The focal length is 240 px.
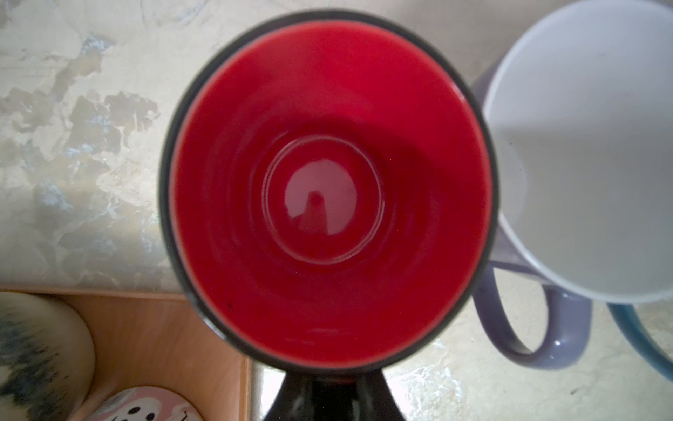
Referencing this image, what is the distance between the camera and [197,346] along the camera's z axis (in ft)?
0.495

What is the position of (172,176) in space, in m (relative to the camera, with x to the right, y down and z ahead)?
(-0.041, -0.007, 0.060)

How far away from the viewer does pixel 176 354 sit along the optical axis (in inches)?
5.94

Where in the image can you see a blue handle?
(626, 328)

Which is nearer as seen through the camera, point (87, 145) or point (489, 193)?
point (489, 193)

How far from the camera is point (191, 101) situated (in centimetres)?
6.0

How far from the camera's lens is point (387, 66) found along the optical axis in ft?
0.223

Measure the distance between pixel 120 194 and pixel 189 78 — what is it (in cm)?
8.7

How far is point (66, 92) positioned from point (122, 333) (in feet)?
0.517

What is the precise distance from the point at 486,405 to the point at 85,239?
0.282 meters

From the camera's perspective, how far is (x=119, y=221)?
0.518 feet

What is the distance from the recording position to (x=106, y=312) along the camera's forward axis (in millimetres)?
152

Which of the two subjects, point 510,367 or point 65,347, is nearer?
point 65,347

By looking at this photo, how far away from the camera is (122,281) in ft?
0.513

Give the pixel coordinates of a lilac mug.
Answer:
(583, 146)

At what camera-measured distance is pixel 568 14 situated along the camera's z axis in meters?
0.072

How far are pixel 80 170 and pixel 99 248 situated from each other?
5.1 cm

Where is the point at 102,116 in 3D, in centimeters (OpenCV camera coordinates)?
(-15.7, -5.8, 16.1)

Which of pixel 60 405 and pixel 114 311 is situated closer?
pixel 60 405
